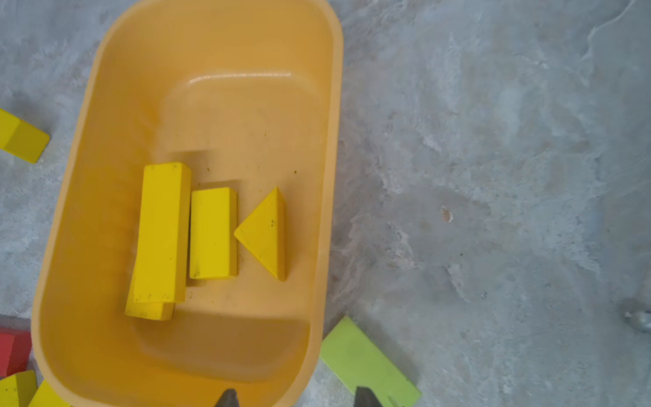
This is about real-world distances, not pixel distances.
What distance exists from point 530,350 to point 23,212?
0.41 meters

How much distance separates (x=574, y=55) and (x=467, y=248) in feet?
0.50

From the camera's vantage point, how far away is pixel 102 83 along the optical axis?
0.19 metres

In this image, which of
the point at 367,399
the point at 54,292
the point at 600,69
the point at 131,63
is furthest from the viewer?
the point at 600,69

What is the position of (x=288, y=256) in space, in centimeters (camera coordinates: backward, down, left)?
(-20.9, 3.7, 2.8)

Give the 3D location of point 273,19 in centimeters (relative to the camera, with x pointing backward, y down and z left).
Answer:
(-21.2, -11.7, 3.7)

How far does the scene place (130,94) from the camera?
21.4 cm

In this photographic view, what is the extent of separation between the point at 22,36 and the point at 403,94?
395mm

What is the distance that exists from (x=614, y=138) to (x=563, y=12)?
0.10 metres

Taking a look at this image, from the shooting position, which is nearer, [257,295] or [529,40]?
[257,295]

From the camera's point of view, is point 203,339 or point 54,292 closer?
point 54,292

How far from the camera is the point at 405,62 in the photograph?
24.9cm

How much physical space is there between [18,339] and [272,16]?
293 millimetres

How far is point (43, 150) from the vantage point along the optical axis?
0.844 feet

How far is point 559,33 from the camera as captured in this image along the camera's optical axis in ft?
0.81

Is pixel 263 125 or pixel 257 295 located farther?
pixel 263 125

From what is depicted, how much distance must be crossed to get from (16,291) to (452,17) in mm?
416

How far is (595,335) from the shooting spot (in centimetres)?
18.8

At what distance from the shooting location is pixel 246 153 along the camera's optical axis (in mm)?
234

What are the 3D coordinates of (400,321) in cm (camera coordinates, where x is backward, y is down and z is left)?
(-19.6, 7.4, -4.8)

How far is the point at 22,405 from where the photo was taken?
18.3 cm

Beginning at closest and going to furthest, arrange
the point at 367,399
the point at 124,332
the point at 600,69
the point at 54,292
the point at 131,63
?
the point at 367,399, the point at 54,292, the point at 124,332, the point at 131,63, the point at 600,69

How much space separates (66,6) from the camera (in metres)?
0.30
